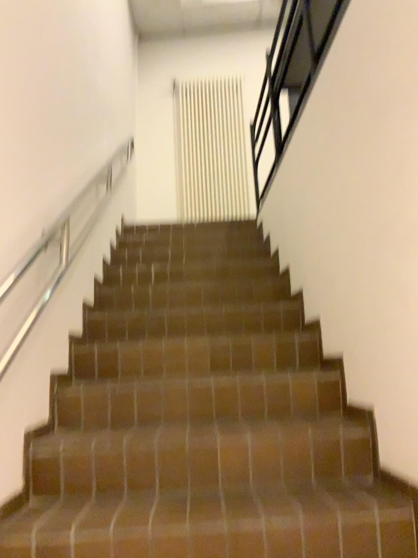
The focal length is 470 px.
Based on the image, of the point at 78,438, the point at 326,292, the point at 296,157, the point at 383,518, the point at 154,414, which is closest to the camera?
the point at 383,518

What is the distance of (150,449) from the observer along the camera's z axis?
1.68m

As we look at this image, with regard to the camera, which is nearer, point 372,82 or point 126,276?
point 372,82

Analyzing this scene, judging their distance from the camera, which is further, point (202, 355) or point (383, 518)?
point (202, 355)

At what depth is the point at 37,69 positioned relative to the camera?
1.85 metres

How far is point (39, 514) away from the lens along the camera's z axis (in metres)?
1.51

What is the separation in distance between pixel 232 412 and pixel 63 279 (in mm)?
972

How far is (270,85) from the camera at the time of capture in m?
2.92

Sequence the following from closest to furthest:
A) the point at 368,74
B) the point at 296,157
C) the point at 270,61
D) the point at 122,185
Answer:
the point at 368,74 → the point at 296,157 → the point at 270,61 → the point at 122,185

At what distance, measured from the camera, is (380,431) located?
1519mm

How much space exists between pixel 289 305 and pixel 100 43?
2.33m

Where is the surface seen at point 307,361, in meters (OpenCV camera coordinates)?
(0.48, 0.43, 2.25)

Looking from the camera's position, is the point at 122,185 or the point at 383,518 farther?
the point at 122,185

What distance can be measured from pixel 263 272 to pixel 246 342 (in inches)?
41.4

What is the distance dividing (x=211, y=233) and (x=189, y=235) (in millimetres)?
205

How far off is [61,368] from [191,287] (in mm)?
1254

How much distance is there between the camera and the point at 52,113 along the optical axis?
2057mm

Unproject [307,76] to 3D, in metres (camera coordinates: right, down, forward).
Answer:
(0.57, -1.13, 2.69)

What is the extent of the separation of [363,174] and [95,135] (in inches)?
83.2

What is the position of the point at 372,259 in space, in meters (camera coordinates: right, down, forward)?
(0.53, -0.04, 1.52)

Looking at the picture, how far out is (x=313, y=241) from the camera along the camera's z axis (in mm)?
2240

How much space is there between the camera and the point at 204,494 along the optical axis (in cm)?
156

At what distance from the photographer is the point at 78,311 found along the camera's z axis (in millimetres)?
2453
